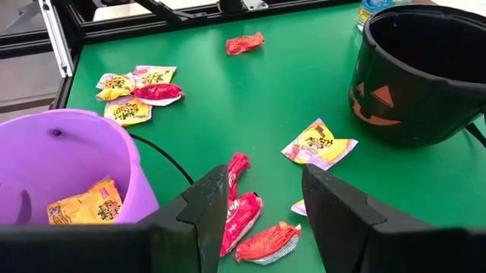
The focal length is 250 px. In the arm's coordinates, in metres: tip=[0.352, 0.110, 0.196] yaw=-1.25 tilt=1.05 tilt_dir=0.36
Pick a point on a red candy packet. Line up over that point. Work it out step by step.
Red candy packet: at (238, 165)
Spot straight below the gripper: (266, 270)
Offset right in the image ≈ -0.028 m
Offset up in the image ≈ 0.121 m
Image right, in the arm's axes = (cos(yaw), sin(yaw)) = (cos(-1.25), sin(-1.25)) = (0.315, -0.949)
Image up, in the arm's axes = (-sin(yaw), cos(yaw)) = (0.949, 0.315)
Move = offset right × image right + offset up × image up = -0.028 × (0.315, -0.949) + 0.121 × (0.949, 0.315) = (0.106, 0.065) m
Target = tip + move = (0.352, 0.110) + (0.106, 0.065) = (0.458, 0.175) m
Distance to move = √(0.106² + 0.065²) = 0.124 m
Lined up before the move (within 0.02 m)? 0.124 ≥ 0.02, so no
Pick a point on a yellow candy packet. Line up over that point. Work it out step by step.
Yellow candy packet: at (125, 110)
Spot straight below the gripper: (266, 270)
Offset right in the image ≈ -0.217 m
Offset up in the image ≈ 0.235 m
Image right, in the arm's axes = (cos(yaw), sin(yaw)) = (cos(-1.25), sin(-1.25)) = (0.315, -0.949)
Image up, in the arm's axes = (-sin(yaw), cos(yaw)) = (0.949, 0.315)
Move = offset right × image right + offset up × image up = -0.217 × (0.315, -0.949) + 0.235 × (0.949, 0.315) = (0.155, 0.280) m
Target = tip + move = (0.352, 0.110) + (0.155, 0.280) = (0.507, 0.390) m
Distance to move = √(0.155² + 0.280²) = 0.320 m
Lined up before the move (within 0.02 m)? 0.320 ≥ 0.02, so no
